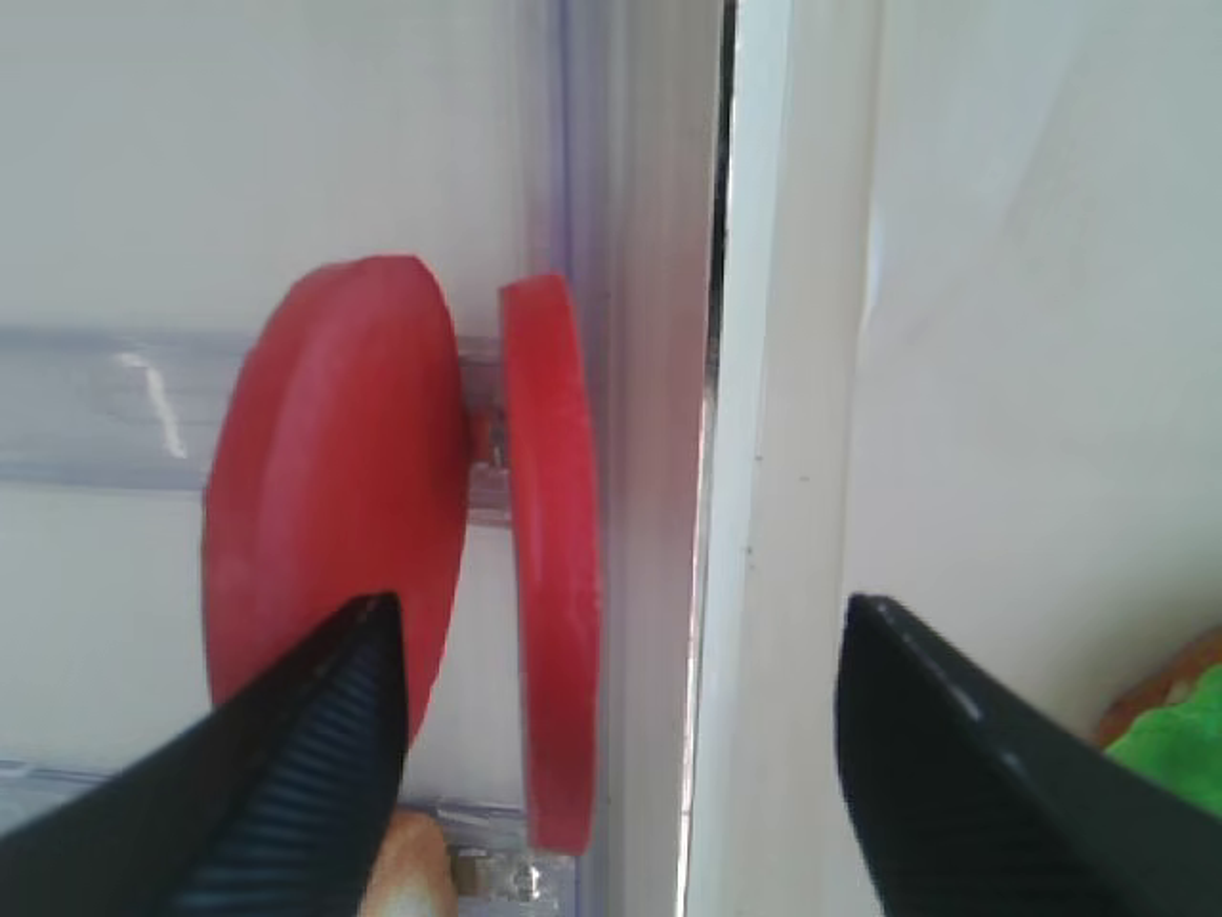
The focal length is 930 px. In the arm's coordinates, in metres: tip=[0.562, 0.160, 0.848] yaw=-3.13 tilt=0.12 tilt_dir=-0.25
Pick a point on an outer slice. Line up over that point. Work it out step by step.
Outer slice: pixel (329, 501)
Going straight down, the gripper lands at: (621, 634)
Error right in the image ≈ -0.035 m
Error up in the image ≈ 0.019 m
Image right, in the arm's axes = (cos(yaw), sin(yaw)) = (cos(-3.13), sin(-3.13)) = (-1.000, -0.012)
Image up, in the arm's axes = (-sin(yaw), cos(yaw)) = (0.012, -1.000)
Move = error right · image right + error up · image up = -0.035 · (-1.000, -0.012) + 0.019 · (0.012, -1.000) = (0.035, -0.019) m
Goal = tip + move = (0.562, 0.160) + (0.035, -0.019) = (0.597, 0.141) m
Length of the move = √(0.035² + (-0.019)²) = 0.040 m
Lined up before moving (within 0.02 m)? 0.040 ≥ 0.02, so no
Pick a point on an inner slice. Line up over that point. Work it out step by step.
Inner slice: pixel (550, 558)
Going straight down, the gripper lands at: (621, 634)
Error right in the image ≈ -0.006 m
Error up in the image ≈ 0.018 m
Image right, in the arm's axes = (cos(yaw), sin(yaw)) = (cos(-3.13), sin(-3.13)) = (-1.000, -0.012)
Image up, in the arm's axes = (-sin(yaw), cos(yaw)) = (0.012, -1.000)
Move = error right · image right + error up · image up = -0.006 · (-1.000, -0.012) + 0.018 · (0.012, -1.000) = (0.006, -0.018) m
Goal = tip + move = (0.562, 0.160) + (0.006, -0.018) = (0.568, 0.142) m
Length of the move = √(0.006² + (-0.018)²) = 0.019 m
Lined up before moving (within 0.02 m)? 0.019 < 0.02, so yes
